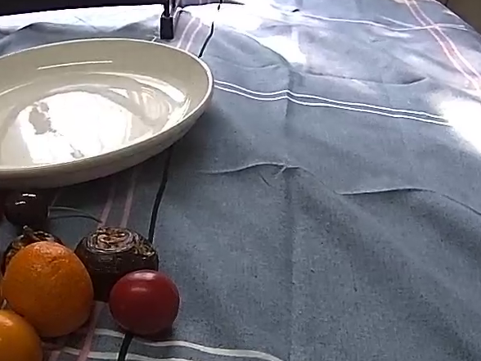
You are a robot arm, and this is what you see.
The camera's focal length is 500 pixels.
Which horizontal direction does the red tomato located at <145, 300> take toward the white plate located at <72, 111> in this image, right or left?
(A) right
(B) left
(B) left
If the gripper fingers can only open to 0.021 m, is the red tomato located at <145, 300> too wide to fit between them?
(A) Yes
(B) No
(A) Yes
Vertically in the frame, which direction is the white plate located at <72, 111> from the red tomato located at <145, 300>: down or up?
(A) up
(B) down
(A) up
Should the white plate located at <72, 111> go down or up in the frame in order to reach the dark brown fruit located at <113, 252>?
(A) up
(B) down
(B) down
